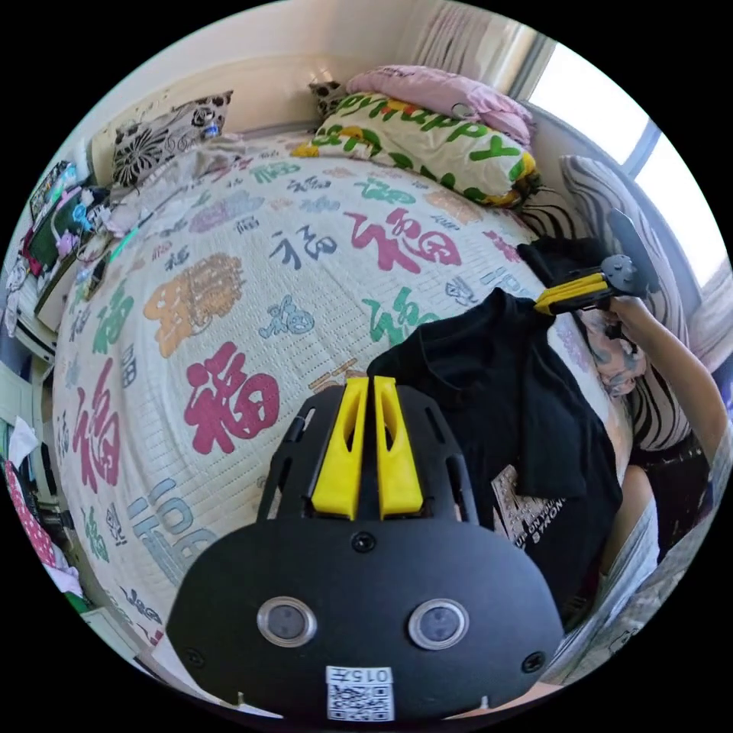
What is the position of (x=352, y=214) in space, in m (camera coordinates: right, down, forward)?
(-0.044, -0.377, 0.426)

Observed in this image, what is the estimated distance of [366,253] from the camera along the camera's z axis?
1.239 feet

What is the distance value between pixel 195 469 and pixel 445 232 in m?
0.693

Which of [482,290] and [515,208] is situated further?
[515,208]

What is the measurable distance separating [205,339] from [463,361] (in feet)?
1.313

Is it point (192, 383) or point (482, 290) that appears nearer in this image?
point (192, 383)

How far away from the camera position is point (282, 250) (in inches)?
13.96

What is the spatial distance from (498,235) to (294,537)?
0.823 meters

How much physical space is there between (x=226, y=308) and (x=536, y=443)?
55.0 cm

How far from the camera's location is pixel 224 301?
0.985 ft

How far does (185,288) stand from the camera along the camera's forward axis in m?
0.298

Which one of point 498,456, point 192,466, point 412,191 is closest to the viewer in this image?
point 192,466

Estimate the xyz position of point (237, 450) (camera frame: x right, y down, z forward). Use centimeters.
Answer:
(-16.8, 9.6, 23.2)

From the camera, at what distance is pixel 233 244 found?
13.76 inches

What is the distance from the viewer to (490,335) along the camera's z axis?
32.4 centimetres

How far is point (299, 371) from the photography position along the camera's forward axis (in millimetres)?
282

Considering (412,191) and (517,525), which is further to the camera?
(412,191)

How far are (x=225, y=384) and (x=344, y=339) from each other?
0.594ft

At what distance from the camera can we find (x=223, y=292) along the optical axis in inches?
12.03

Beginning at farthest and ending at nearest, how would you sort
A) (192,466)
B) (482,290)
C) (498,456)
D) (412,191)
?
(412,191)
(482,290)
(498,456)
(192,466)

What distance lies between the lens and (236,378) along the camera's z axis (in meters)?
0.263

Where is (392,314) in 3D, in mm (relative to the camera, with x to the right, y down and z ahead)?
(33, -96, 333)

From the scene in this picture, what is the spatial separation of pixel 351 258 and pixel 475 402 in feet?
1.075
